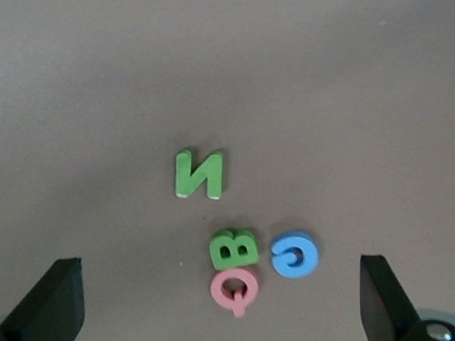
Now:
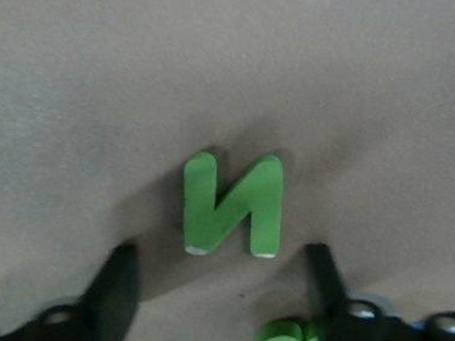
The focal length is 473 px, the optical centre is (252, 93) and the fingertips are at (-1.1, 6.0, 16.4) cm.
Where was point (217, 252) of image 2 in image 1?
[191, 195]
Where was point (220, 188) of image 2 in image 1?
[193, 166]
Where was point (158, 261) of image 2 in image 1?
[163, 200]
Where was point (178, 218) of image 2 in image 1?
[172, 180]
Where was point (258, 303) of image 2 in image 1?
[212, 221]
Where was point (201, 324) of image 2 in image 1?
[184, 231]
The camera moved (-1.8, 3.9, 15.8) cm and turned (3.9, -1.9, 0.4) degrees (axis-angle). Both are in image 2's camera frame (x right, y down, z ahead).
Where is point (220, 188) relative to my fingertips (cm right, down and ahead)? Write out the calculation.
In image 1: (193, 166)
Lens distortion: small
Corrected for the turn = (193, 166) rotated by (-3.9, 1.9, -0.4) degrees = (209, 199)
Parallax in x = 209 - 220 = -11 px
Pixels from centre = 209 - 252 = -43 px
Depth = (focal length · move right - pixels from centre · move ahead) / parallax = (473 · (-1.8) - (-43) · 15.8) / (-11) = (-851.4 - (-679.4)) / (-11) = -172 / (-11) = 15.6 cm
Right of the camera = (x - centre x) · depth / focal length = (220 - 252) · 15.6 / 473 = -1.1 cm
Down from the camera = (y - centre y) · depth / focal length = (188 - 93) · 15.6 / 473 = 3.1 cm
Offset = (right, down, depth) - fingertips = (-1.1, 3.1, 15.6) - (-1.1, 6.0, 16.4) = (0.0, -2.9, -0.8) cm
Between the fingers? no
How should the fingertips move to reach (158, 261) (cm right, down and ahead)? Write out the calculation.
In image 1: (163, 200)
Lens distortion: small
Corrected for the turn = (163, 200) rotated by (-3.9, 1.9, -0.4) degrees = (179, 234)
Parallax in y = 234 - 261 = -27 px
Pixels from centre = 234 - 93 = 141 px
Depth = (focal length · move down - pixels from centre · move ahead) / parallax = (473 · 3.9 - 141 · 15.8) / (-27) = (1844.7 - 2227.8) / (-27) = -383.1 / (-27) = 14.2 cm
Right of the camera = (x - centre x) · depth / focal length = (158 - 252) · 14.2 / 473 = -2.8 cm
Down from the camera = (y - centre y) · depth / focal length = (261 - 93) · 14.2 / 473 = 5.0 cm
Offset = (right, down, depth) - fingertips = (-2.8, 5.0, 14.2) - (-1.1, 6.0, 16.4) = (-1.7, -1.0, -2.2) cm
Between the fingers? maybe
